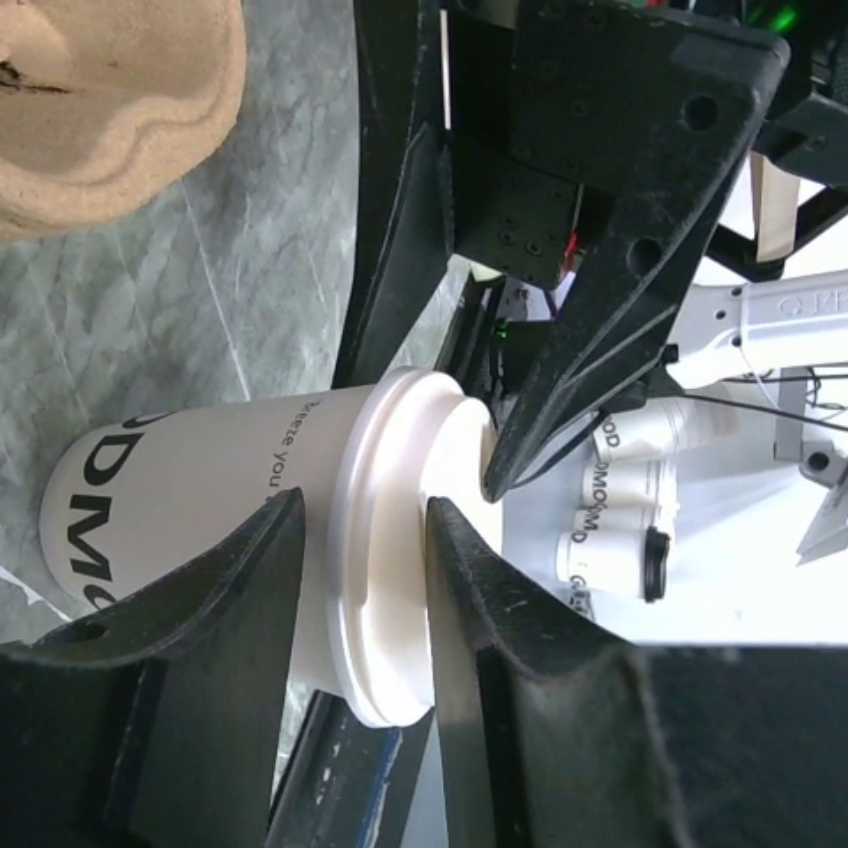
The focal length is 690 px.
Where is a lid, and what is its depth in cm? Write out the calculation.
Position in the image: (421, 440)
Endpoints: (414, 370), (414, 721)
Apparent size = 721 - 370 = 351 px
Physical size: about 8.5 cm
Depth = focal length * physical size / apparent size = 690 * 8.5 / 351 = 16.7 cm
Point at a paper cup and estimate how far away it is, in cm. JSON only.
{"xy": [151, 490], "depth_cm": 18.4}
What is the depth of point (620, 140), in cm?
17.0
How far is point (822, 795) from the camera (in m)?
0.03
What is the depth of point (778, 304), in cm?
43.8
